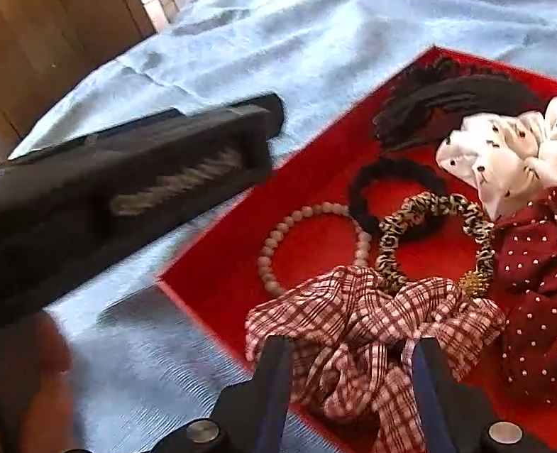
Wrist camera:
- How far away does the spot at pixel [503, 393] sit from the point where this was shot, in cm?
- 14.6cm
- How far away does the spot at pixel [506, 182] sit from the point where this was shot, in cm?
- 17.1cm
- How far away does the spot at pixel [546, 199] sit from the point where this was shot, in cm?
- 15.7cm
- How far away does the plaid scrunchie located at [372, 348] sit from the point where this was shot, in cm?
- 15.0cm
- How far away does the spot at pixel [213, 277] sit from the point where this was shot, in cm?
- 22.1cm
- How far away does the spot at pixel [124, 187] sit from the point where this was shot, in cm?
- 7.8cm
